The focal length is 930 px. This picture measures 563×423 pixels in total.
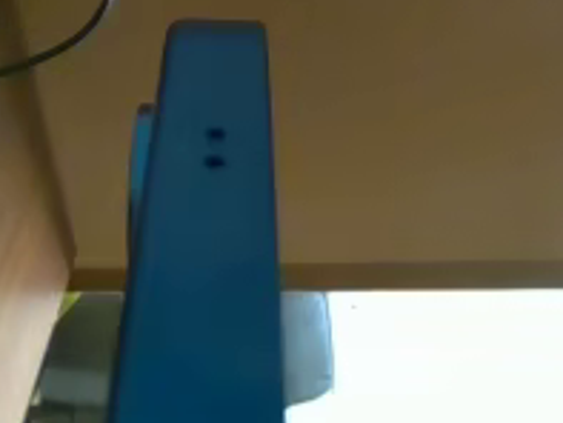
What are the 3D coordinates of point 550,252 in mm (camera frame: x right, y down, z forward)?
(282, 43, 1008)

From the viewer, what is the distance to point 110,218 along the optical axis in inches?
39.73

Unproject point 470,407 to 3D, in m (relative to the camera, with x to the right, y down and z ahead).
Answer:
(0.680, 0.712, 3.476)

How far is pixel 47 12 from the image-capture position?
877 millimetres

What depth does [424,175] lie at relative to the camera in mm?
957

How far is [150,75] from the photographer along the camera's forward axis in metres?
0.906

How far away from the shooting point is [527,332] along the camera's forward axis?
3.288 m

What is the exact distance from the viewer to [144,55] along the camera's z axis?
89.3 cm

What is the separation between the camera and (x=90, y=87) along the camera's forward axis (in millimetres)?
916

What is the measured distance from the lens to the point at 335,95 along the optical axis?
0.907m

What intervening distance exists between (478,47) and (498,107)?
68 mm

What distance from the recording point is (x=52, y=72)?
2.985ft

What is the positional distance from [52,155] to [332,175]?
293 mm

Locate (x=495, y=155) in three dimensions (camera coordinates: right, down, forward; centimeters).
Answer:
(21.0, -5.6, 93.9)
